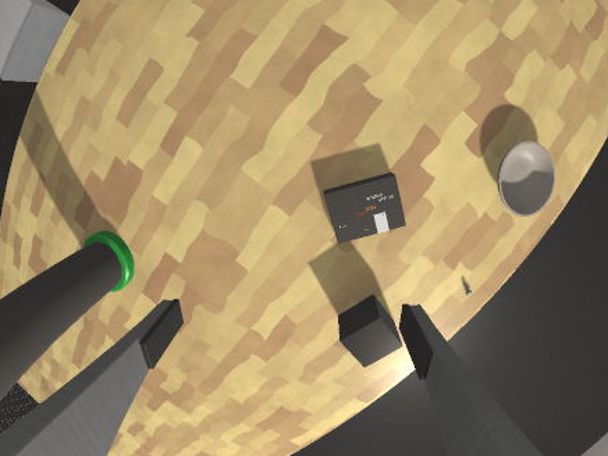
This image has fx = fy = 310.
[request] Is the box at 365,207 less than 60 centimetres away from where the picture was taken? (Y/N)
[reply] Y
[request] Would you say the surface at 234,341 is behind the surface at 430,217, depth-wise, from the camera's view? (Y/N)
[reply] Y
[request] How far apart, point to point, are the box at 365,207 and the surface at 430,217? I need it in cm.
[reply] 8.9
